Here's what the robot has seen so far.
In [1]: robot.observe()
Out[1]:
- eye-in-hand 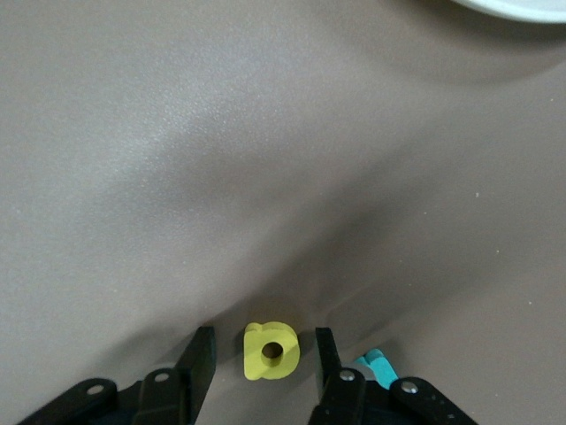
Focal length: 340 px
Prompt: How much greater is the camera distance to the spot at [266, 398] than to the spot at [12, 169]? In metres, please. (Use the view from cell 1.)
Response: 0.026 metres.

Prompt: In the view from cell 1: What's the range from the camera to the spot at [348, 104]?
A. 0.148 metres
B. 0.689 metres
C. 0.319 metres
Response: A.

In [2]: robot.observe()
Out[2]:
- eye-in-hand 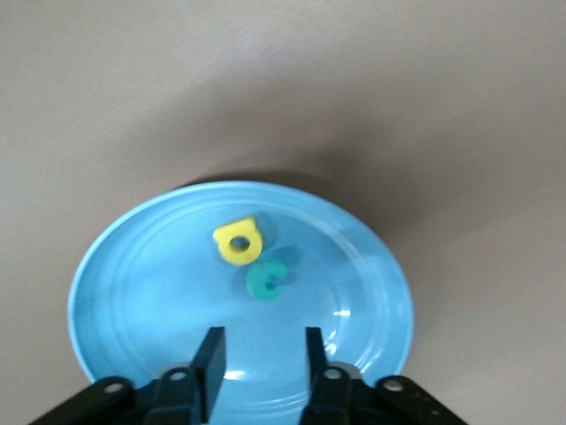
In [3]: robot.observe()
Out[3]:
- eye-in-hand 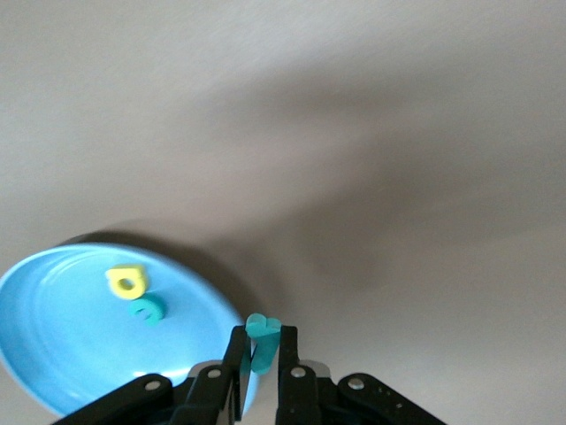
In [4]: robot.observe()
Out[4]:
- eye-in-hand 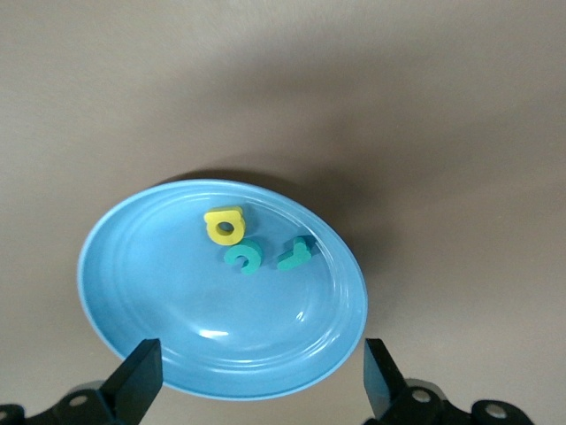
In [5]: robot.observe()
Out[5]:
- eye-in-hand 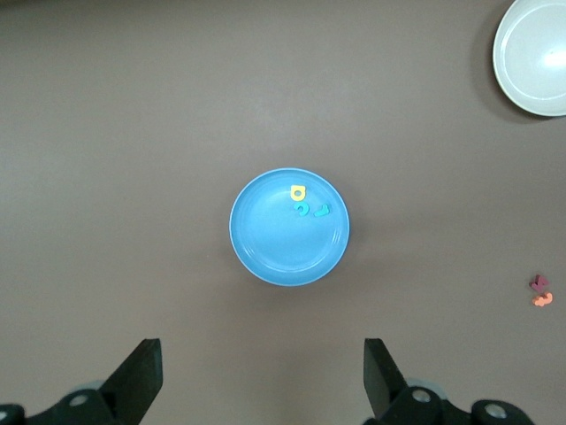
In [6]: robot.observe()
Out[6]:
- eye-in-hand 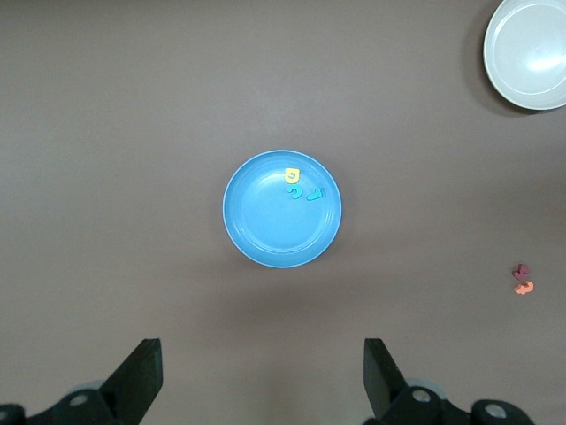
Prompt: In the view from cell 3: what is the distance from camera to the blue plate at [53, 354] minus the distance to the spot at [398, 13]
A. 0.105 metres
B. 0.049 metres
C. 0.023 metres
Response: A.

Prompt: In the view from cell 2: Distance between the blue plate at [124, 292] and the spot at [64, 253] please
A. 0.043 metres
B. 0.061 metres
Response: A.

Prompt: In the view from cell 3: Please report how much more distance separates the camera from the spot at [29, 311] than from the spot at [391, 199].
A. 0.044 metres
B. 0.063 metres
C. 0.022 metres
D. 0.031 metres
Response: A.

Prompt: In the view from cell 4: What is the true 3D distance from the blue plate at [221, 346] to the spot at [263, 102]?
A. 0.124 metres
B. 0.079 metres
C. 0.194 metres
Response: C.

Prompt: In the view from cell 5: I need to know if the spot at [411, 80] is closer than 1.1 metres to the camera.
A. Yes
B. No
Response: A.

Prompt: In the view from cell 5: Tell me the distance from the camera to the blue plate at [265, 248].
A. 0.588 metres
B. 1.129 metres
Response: A.

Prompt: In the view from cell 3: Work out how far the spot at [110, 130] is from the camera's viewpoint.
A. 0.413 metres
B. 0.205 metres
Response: B.

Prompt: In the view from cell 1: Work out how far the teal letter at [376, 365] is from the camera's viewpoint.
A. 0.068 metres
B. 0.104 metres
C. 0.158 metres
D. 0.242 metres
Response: C.

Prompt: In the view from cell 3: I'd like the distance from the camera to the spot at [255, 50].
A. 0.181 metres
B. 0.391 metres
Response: A.

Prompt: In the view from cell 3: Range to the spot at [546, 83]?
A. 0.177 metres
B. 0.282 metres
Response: A.

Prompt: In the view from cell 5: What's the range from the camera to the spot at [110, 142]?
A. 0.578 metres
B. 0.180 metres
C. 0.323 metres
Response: A.

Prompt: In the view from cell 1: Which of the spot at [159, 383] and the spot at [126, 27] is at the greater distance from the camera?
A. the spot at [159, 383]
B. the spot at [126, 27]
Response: B.

